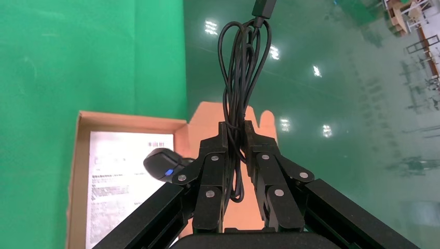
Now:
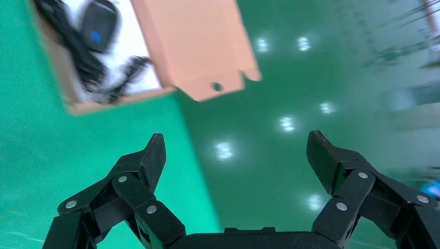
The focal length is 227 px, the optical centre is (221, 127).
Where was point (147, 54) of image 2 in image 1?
hidden
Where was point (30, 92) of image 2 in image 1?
[32, 235]
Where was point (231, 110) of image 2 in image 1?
out of view
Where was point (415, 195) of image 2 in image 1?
on the gripper
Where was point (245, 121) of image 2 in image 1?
out of view
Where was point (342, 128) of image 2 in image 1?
out of view
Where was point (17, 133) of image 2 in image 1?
out of view
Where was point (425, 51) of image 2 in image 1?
out of view
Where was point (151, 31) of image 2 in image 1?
hidden
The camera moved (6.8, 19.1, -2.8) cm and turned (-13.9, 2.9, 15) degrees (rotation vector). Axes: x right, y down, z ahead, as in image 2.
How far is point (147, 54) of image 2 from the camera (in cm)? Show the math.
Same point in image 1: hidden, so can't triangulate
Depth by eye: about 47.5 cm
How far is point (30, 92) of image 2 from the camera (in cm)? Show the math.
Same point in image 1: (32, 235)
Lens distortion: small
Corrected for the turn = (32, 235) rotated by (13.9, -2.9, -15) degrees = (59, 219)
Disparity in y = 219 - 92 = 127 px
Pixels from centre = 219 - 127 = 92 px
Depth = (focal length * move down - pixels from centre * move ahead) / disparity = (227 * 19.1 - 92 * (-2.8)) / 127 = (4335.7 - (-257.6)) / 127 = 4593.3 / 127 = 36.2 cm
